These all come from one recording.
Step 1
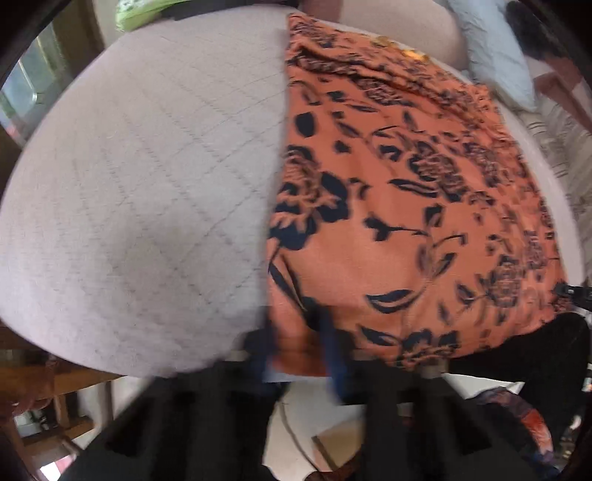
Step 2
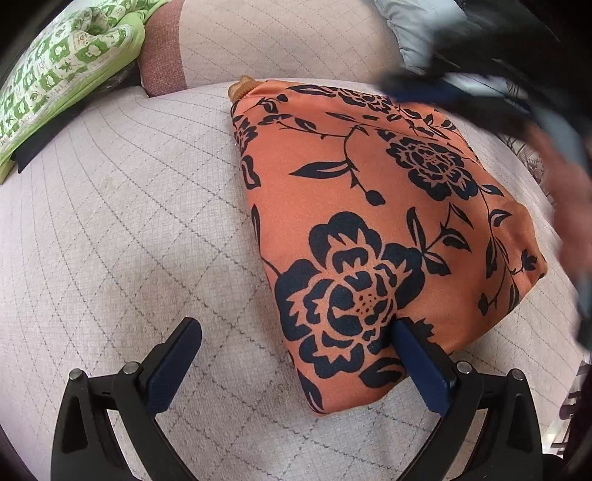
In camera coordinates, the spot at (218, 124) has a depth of 8.2 inches.
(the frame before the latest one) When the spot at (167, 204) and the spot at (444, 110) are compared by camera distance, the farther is the spot at (444, 110).
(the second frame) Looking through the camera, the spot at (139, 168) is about 6.8 inches away.
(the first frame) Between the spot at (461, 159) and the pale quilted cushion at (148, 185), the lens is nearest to the pale quilted cushion at (148, 185).
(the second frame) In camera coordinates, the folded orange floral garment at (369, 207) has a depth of 4.3 inches.
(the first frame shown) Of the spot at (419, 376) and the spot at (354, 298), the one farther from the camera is the spot at (354, 298).
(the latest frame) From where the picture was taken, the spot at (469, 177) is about 5.1 inches away.
